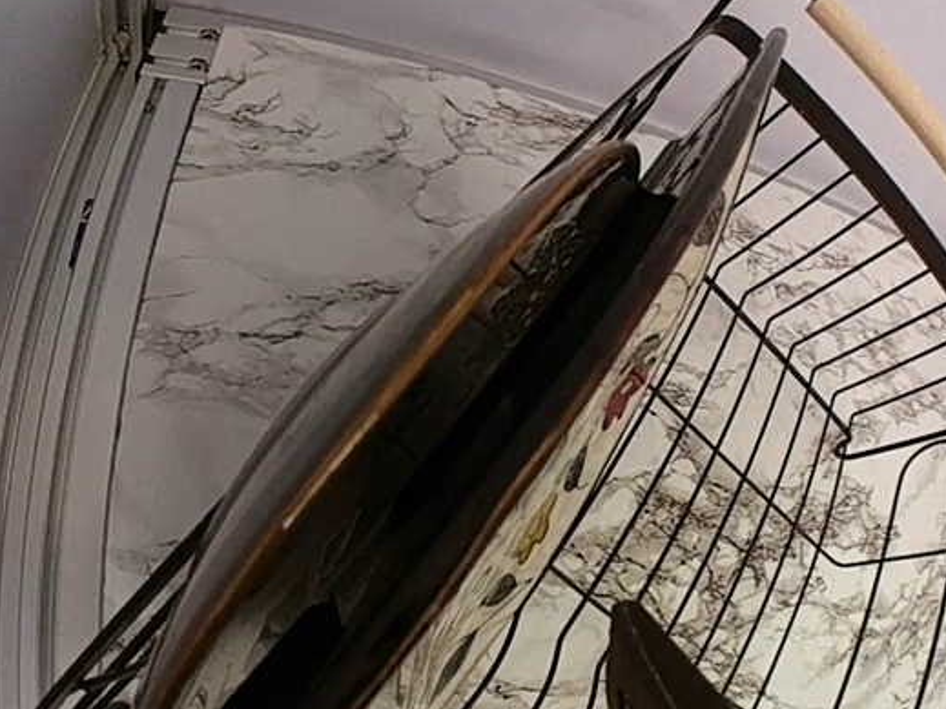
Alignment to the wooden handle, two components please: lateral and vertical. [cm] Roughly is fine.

18 cm to the right and 12 cm up, then it's aligned.

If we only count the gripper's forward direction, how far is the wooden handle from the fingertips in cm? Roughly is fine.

The wooden handle is 22 cm ahead.

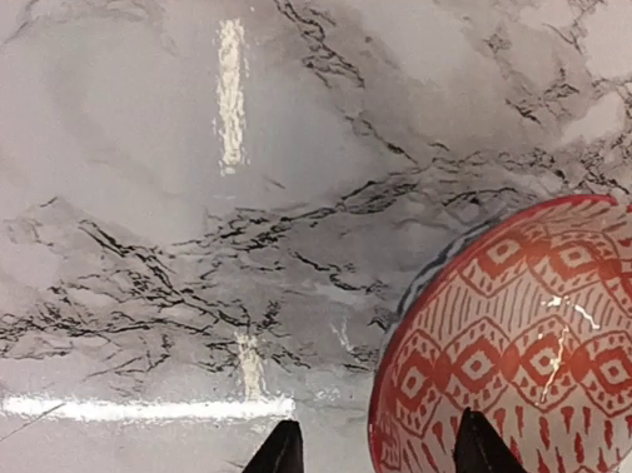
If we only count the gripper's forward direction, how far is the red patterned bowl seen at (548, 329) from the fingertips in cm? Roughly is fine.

The red patterned bowl is 6 cm ahead.

